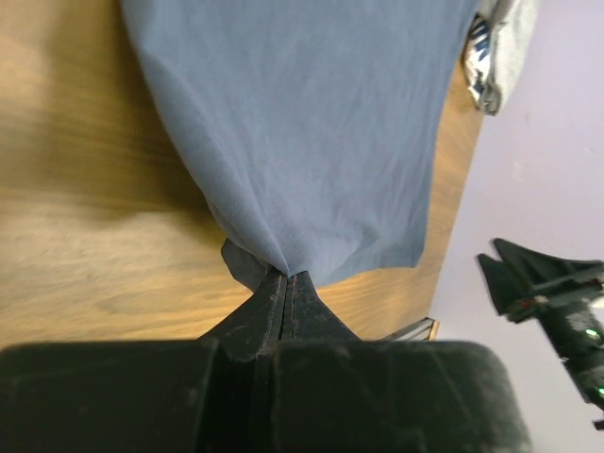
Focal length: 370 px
> What depth does the camera see the spot at pixel column 469, row 327 at?
about 80.8 centimeters
> the camera and the spot at pixel column 342, row 249 less than 71 centimeters apart?
yes
> Can you tell me which is farther away, the spot at pixel column 453, row 125 or the spot at pixel column 548, row 28?
the spot at pixel column 548, row 28
> Please compute the straight-line distance between the spot at pixel column 548, row 28 and the spot at pixel column 453, row 125.
about 36.7 centimeters
> What's the camera-distance offset of the spot at pixel column 525, row 216 beyond the spot at pixel column 19, row 120?
about 60.7 centimeters
